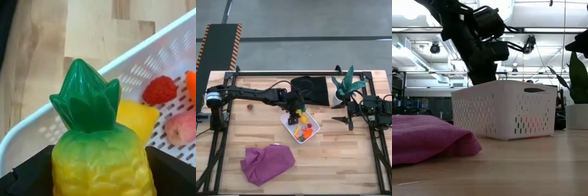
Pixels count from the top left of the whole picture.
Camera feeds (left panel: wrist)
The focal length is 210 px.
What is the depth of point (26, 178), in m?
0.069
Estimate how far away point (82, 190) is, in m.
0.081
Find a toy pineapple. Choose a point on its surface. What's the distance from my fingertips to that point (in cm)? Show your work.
Where the fingertips would meet: at (100, 155), depth: about 11.0 cm
Toy pineapple: at (103, 174), depth: about 8.1 cm
Ahead = object depth - fingertip depth = 8.1 - 11.0 = -2.9 cm
Right of the fingertips: about -0.2 cm
Down from the fingertips: about 0.3 cm
Straight-line distance = sqrt(ahead^2 + right^2 + down^2) = sqrt((-2.9)^2 + (-0.2)^2 + 0.3^2) = 2.9 cm
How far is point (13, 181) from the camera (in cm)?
6.8
